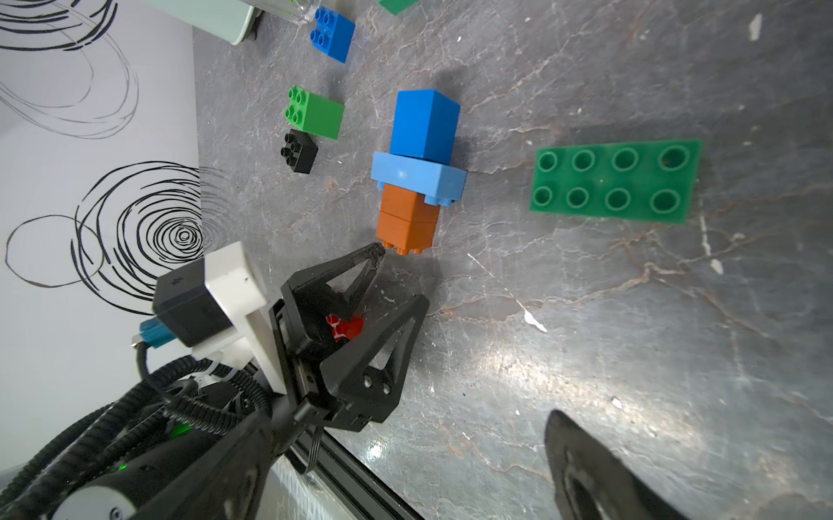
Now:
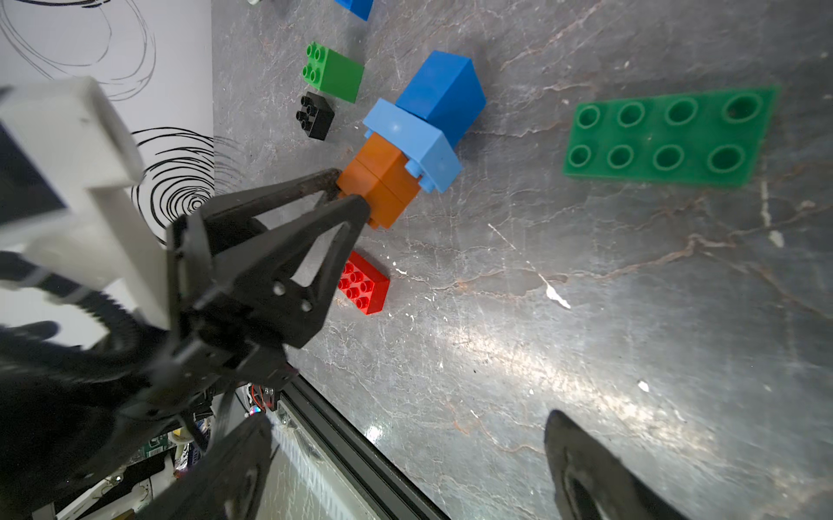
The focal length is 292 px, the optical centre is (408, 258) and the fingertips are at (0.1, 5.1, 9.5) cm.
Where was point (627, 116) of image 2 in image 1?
[580, 161]
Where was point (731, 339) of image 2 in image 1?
[687, 357]
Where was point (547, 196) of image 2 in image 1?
[519, 228]
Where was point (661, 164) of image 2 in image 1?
[612, 205]
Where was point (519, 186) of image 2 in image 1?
[494, 219]
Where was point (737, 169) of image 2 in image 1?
[674, 210]
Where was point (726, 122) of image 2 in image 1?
[662, 170]
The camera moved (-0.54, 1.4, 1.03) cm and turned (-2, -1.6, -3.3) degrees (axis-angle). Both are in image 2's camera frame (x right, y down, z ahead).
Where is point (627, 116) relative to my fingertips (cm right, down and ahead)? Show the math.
Match in image 1: (580, 161)
Lens distortion: small
With the camera's turn undone = (580, 161) rotated by (2, 1.6, 3.3) degrees = (599, 158)
Shift in y = 158 - 116 = 42 px
Pixels from centre = 158 - 258 = -100 px
Depth = (focal length × move down - pixels from centre × move ahead) / shift = (292 × 1.4 - (-100) × 1.03) / 42 = (408.8 - (-103)) / 42 = 511.8 / 42 = 12.2 cm
Right of the camera ≈ 9.2 cm
Down from the camera ≈ -5.6 cm
From the fingertips = (right, down, depth) - fingertips = (9.2, -5.6, 12.2) - (0.1, 5.1, 9.5) = (9.1, -10.7, 2.7) cm
Would closing now pinch that exact spot? no
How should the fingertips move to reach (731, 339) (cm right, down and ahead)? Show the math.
Match in image 1: (687, 357)
Lens distortion: small
With the camera's turn undone = (687, 357) rotated by (2, 1.6, 3.3) degrees = (693, 365)
Shift in x = 693 - 731 = -38 px
Pixels from centre = 693 - 408 = 285 px
Depth = (focal length × move right - pixels from centre × move ahead) / shift = (292 × (-0.54) - 285 × 1.03) / (-38) = (-157.68 - 293.55) / (-38) = -451.23 / (-38) = 11.9 cm
Right of the camera ≈ 13.2 cm
Down from the camera ≈ 3.1 cm
From the fingertips = (right, down, depth) - fingertips = (13.2, 3.1, 11.9) - (0.1, 5.1, 9.5) = (13.1, -2.0, 2.4) cm
Would closing now pinch that exact spot? no
